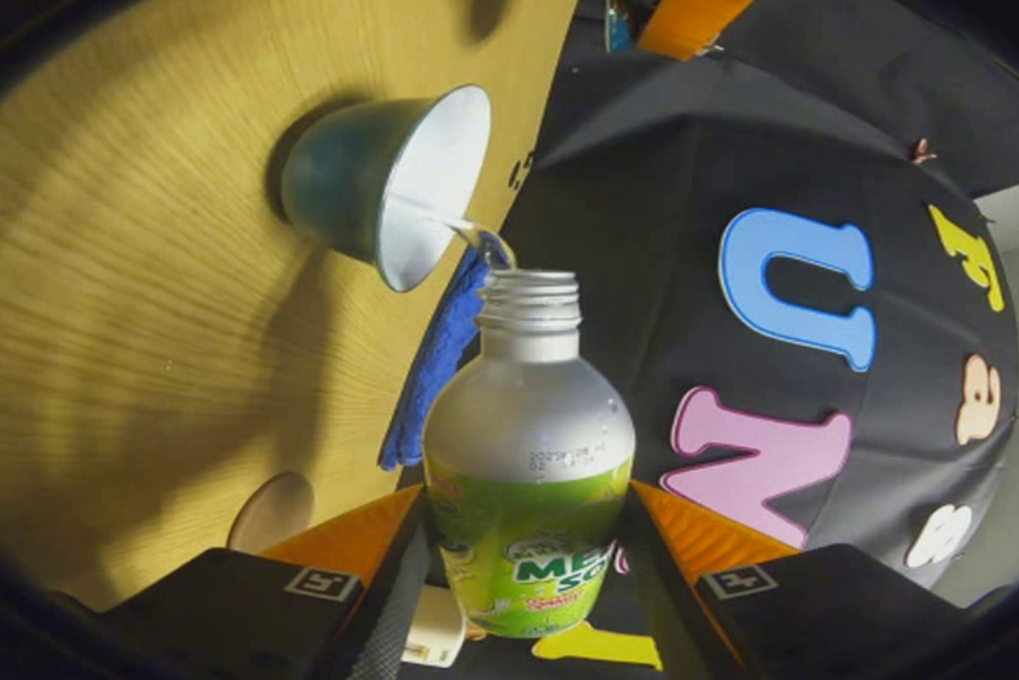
The true width of the bottle is 0.058 meters.
